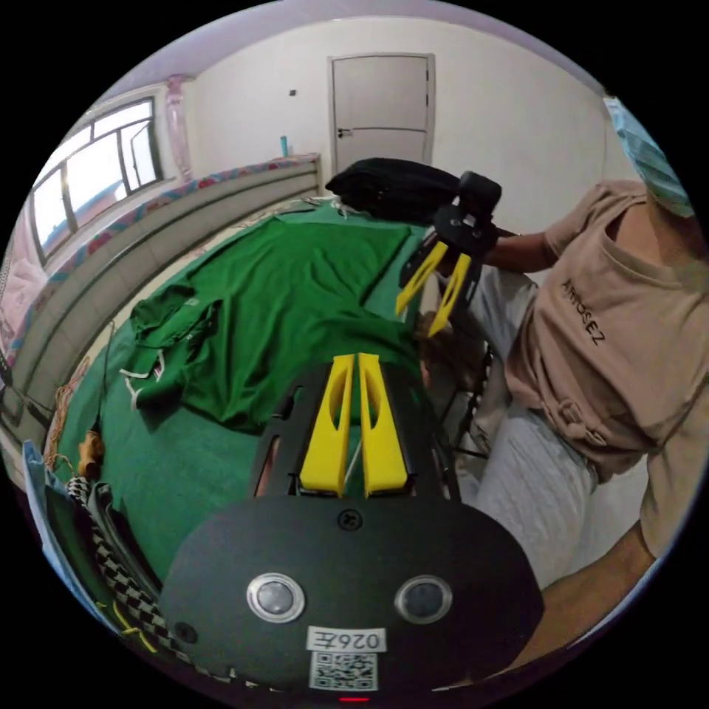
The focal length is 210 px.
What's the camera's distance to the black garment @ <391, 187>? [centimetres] It's roughly 75.2 cm from the lens.
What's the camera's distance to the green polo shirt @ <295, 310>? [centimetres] It's roughly 44.0 cm from the lens.
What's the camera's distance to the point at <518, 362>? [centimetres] It's roughly 41.7 cm from the lens.
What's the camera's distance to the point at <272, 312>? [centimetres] It's roughly 43.8 cm from the lens.
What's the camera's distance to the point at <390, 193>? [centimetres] It's roughly 76.3 cm from the lens.
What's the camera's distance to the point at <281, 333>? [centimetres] It's roughly 39.3 cm from the lens.
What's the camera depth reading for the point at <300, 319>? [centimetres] Somewhere near 41.9 cm.
